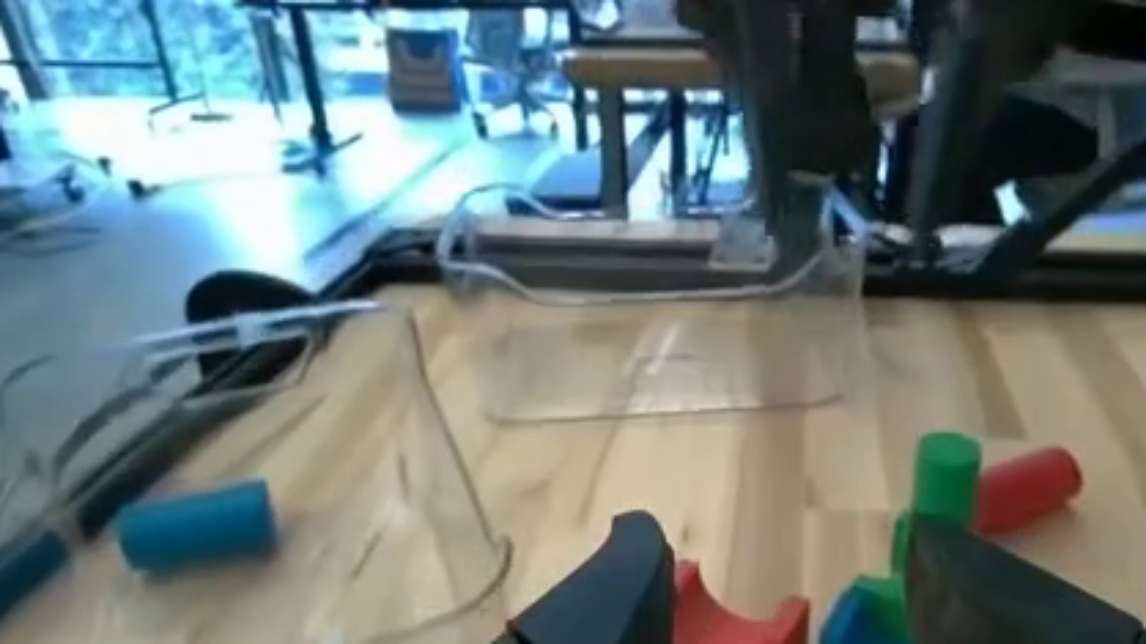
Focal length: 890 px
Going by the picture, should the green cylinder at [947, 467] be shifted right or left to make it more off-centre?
right
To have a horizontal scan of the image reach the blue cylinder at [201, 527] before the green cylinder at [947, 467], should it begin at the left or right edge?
left
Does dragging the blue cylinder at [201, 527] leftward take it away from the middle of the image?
yes
